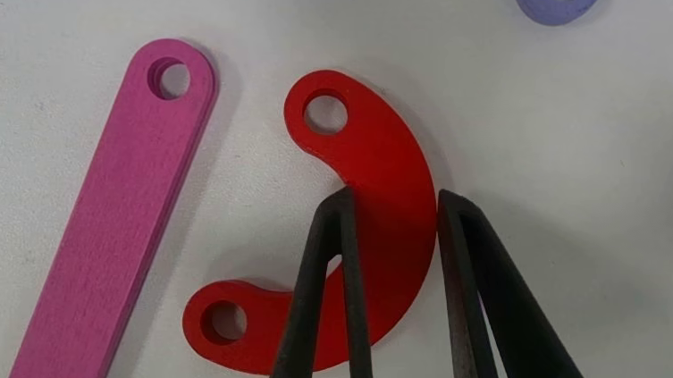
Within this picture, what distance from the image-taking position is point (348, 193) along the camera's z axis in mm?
122

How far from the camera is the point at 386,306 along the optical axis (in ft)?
0.399

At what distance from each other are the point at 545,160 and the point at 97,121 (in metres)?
0.101

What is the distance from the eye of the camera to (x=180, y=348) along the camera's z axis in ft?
0.429

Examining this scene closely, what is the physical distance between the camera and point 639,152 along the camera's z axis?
0.131 meters

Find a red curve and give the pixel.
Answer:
(363,185)

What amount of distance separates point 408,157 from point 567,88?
0.134ft

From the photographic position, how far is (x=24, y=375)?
124mm

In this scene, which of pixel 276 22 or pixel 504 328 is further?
pixel 276 22

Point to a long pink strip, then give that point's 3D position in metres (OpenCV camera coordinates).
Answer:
[95, 291], at (-0.052, 0.022, 0.124)

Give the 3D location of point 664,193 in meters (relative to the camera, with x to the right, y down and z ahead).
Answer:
(0.076, 0.001, 0.130)

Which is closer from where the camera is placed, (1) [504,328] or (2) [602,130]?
(1) [504,328]

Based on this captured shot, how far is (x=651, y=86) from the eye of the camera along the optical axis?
0.131 metres

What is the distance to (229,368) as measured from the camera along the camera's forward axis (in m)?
0.131

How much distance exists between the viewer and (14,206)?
0.431ft

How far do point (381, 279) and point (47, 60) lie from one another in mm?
88

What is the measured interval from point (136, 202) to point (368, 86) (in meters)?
0.057

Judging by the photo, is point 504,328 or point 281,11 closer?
point 504,328

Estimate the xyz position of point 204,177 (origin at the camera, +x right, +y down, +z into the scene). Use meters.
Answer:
(-0.030, -0.002, 0.131)
